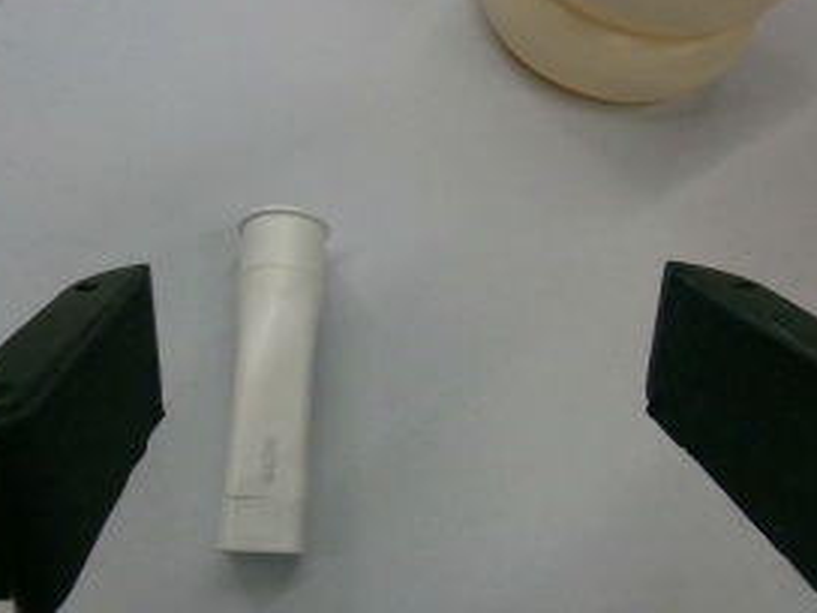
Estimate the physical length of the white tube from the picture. 3.5 in
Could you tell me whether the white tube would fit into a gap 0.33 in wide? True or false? False
